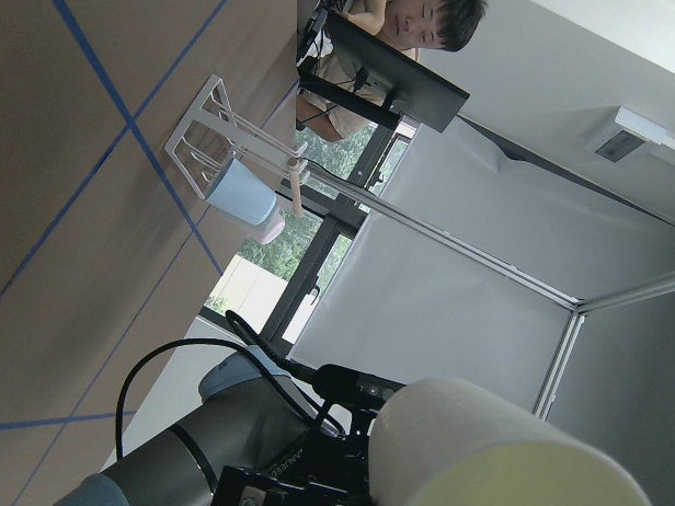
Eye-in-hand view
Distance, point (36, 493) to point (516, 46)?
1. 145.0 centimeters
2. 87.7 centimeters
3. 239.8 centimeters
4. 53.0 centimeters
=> 3
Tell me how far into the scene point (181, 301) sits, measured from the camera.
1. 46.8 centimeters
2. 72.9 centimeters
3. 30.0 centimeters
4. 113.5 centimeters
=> 4
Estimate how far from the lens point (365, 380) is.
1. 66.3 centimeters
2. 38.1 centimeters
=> 2
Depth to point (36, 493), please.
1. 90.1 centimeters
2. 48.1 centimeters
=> 1
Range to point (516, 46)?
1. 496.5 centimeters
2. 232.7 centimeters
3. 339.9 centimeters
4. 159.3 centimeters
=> 2
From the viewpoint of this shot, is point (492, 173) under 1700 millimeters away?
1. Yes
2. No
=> 2
